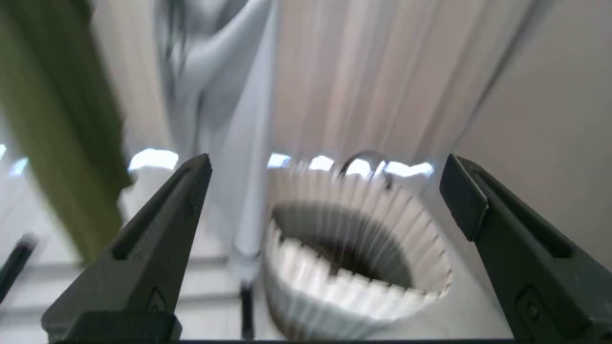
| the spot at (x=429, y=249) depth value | 73.8 cm |
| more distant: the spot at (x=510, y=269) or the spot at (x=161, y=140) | the spot at (x=161, y=140) |
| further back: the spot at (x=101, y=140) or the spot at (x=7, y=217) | the spot at (x=7, y=217) |
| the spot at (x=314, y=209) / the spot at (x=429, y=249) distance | 36.1 cm |
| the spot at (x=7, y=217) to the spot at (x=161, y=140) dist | 61.7 cm |
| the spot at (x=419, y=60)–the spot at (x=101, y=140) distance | 128.3 cm |
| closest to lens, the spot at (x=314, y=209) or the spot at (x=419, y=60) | the spot at (x=314, y=209) |
